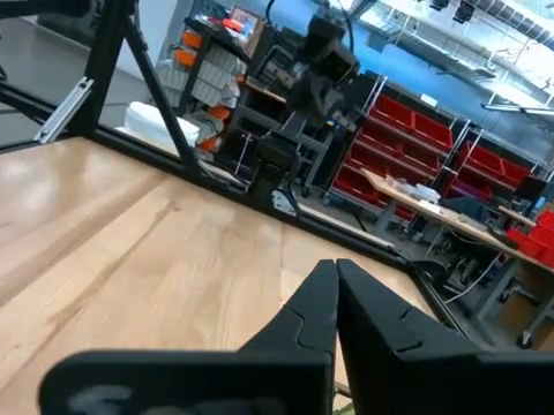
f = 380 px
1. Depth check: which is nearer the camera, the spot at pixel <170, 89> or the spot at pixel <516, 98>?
the spot at pixel <170, 89>
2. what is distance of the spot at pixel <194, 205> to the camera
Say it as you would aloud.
sixty-five centimetres
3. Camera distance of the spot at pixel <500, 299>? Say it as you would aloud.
three hundred sixty-seven centimetres
